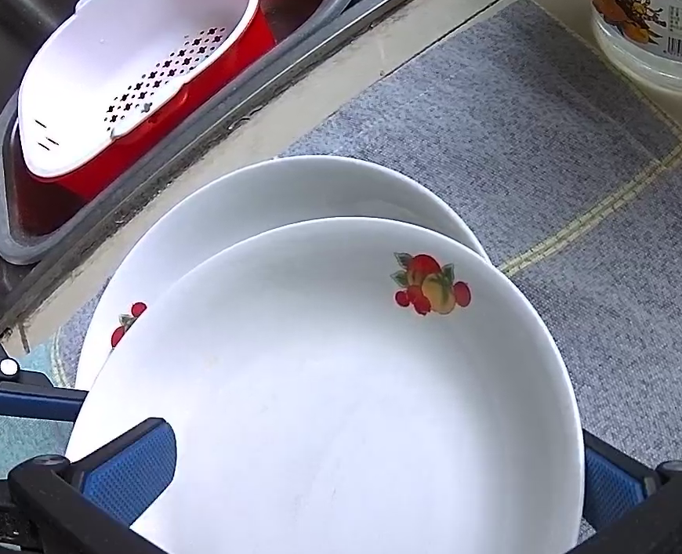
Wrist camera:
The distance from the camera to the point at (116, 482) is 10.5 cm.
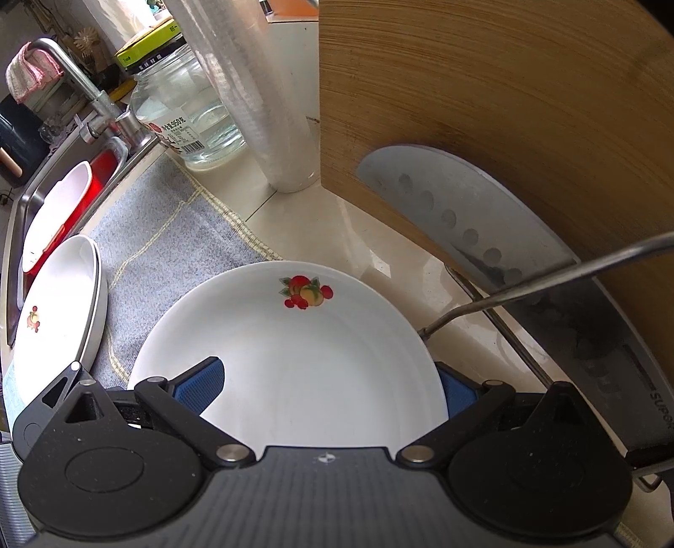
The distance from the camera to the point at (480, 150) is 8.0 cm.
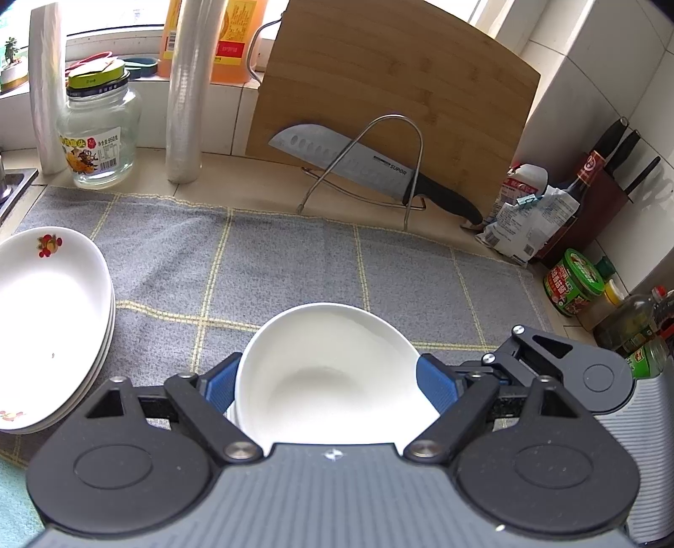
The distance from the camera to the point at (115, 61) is 22.6 cm.
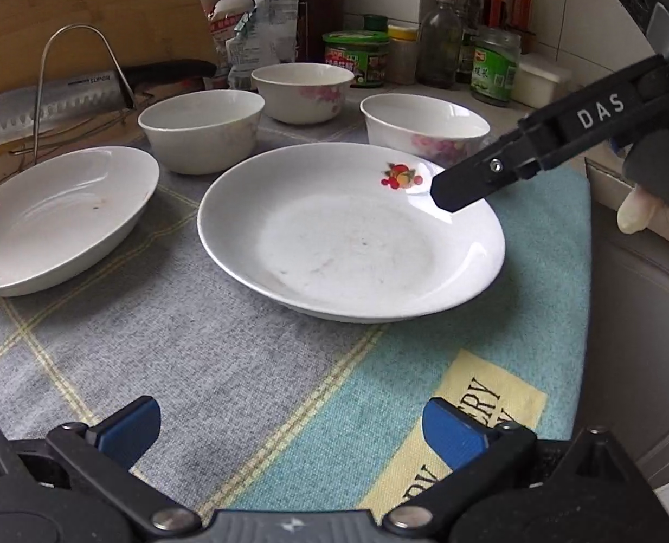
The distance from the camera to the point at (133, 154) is 28.8 cm.
